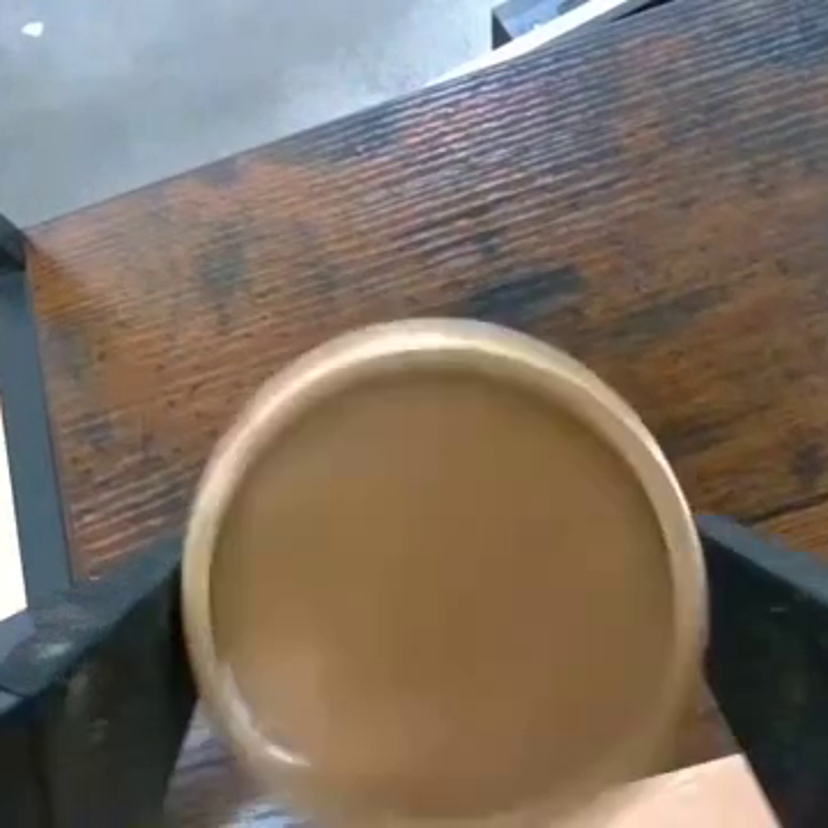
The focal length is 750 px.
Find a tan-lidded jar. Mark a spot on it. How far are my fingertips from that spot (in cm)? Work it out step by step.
Where the fingertips would meet: pixel (439, 551), depth ≈ 11.0 cm
Tan-lidded jar: pixel (445, 610), depth ≈ 8.7 cm
Ahead = object depth − fingertip depth = 8.7 − 11.0 = -2.3 cm
Right of the fingertips ≈ -0.1 cm
Down from the fingertips ≈ 0.3 cm
Straight-line distance = √(ahead² + right² + down²) = √((-2.3)² + (-0.1)² + 0.3²) = 2.3 cm
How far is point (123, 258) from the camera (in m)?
0.232
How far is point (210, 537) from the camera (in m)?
0.088
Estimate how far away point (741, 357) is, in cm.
19.5
